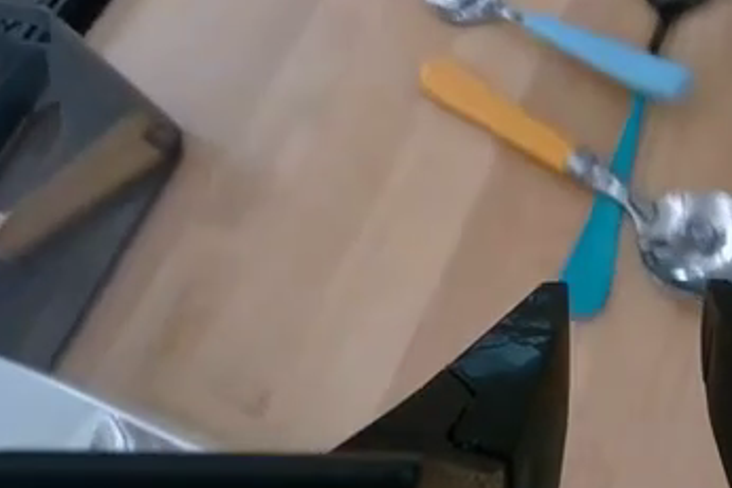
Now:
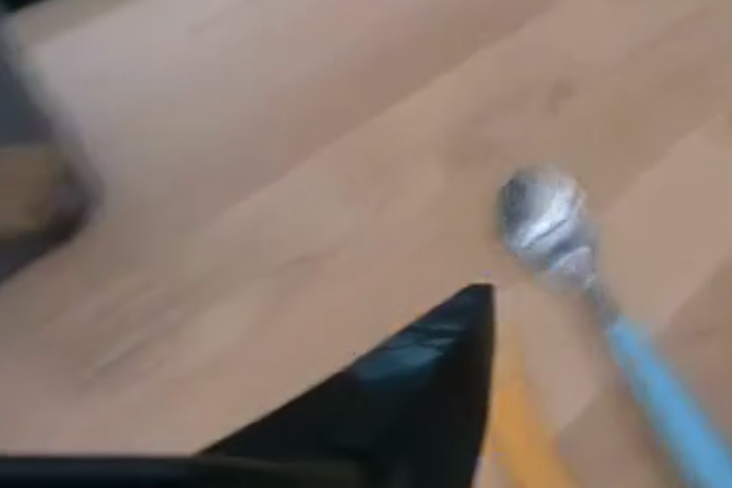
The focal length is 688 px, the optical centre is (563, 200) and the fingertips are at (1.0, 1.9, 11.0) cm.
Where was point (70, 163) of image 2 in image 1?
[155, 107]
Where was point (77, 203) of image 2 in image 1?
[172, 137]
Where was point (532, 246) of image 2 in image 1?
[453, 4]
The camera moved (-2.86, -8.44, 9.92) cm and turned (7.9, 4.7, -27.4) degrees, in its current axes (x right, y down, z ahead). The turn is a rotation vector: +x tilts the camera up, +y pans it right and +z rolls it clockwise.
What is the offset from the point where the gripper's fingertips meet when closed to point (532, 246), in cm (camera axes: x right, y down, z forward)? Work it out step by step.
Match in image 1: (453, 4)
Lens distortion: small
Without the rotation = (453, 4) rotated by (-7.9, -4.7, 27.4) degrees = (480, 58)
Disparity in y = 58 − 246 = -188 px
Pixels from centre = 58 − 200 = -142 px
Depth = (focal length × move down − pixels from centre × move ahead) ÷ disparity = (688 × (-8.44) − (-142) × 9.92) ÷ (-188) = (-5806.72 − (-1408.64)) ÷ (-188) = -4398.08 ÷ (-188) = 23.4 cm
Right of the camera = (x − centre x) × depth ÷ focal length = (532 − 563) × 23.4 ÷ 688 = -1.1 cm
Down from the camera = (y − centre y) × depth ÷ focal length = (246 − 200) × 23.4 ÷ 688 = 1.6 cm
Offset = (right, down, depth) − fingertips = (-1.1, 1.6, 23.4) − (1.0, 1.9, 11.0) = (-2.1, -0.3, 12.4) cm
If I closed now, would that point be between the fingertips? no
